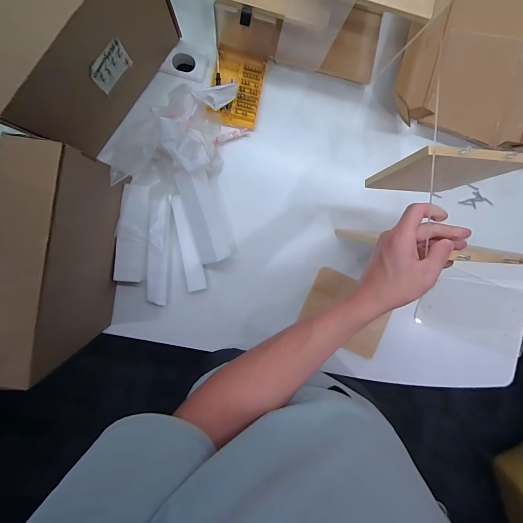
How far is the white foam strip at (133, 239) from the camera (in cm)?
64.3
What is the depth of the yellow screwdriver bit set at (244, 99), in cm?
69.7
